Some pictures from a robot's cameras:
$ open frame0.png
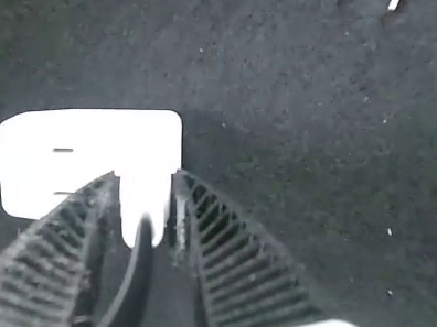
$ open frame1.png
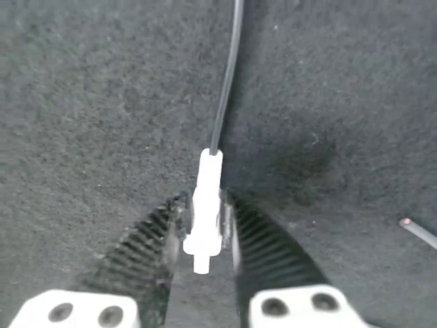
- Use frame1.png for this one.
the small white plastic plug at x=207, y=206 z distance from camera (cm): 11.9
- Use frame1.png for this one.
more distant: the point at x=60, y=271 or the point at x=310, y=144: point at x=60, y=271
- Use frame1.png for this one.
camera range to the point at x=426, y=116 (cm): 10.0
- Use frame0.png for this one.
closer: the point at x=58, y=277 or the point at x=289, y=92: point at x=58, y=277
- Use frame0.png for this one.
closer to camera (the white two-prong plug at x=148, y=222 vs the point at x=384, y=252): white two-prong plug at x=148, y=222
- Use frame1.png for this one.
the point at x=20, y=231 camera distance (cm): 15.0
